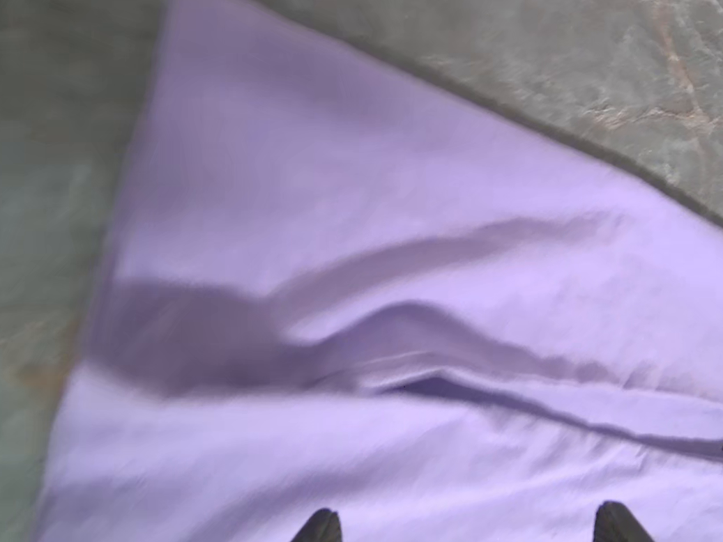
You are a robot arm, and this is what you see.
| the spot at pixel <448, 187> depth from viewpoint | 0.18 meters |
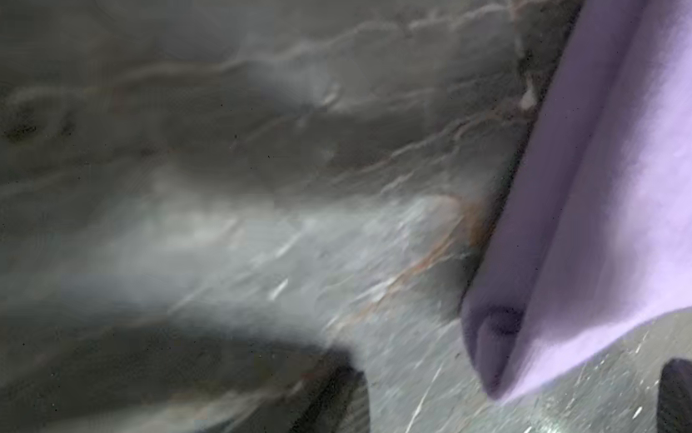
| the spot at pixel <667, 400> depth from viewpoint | 0.09 meters |
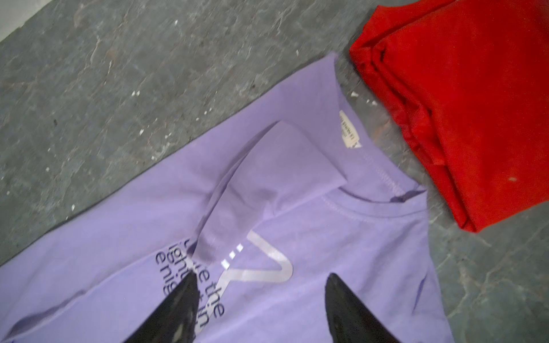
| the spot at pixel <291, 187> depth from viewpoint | 0.23 meters |
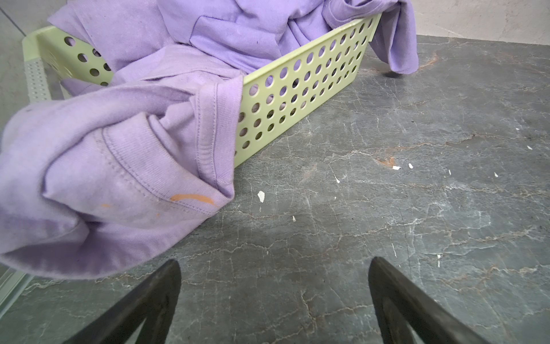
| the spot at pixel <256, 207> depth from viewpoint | 0.17 meters |
